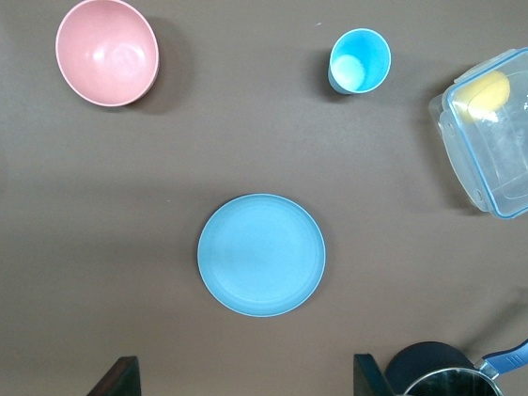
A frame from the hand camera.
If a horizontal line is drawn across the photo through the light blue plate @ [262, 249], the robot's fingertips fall below it.
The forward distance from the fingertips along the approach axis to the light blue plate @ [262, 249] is 425 millimetres.
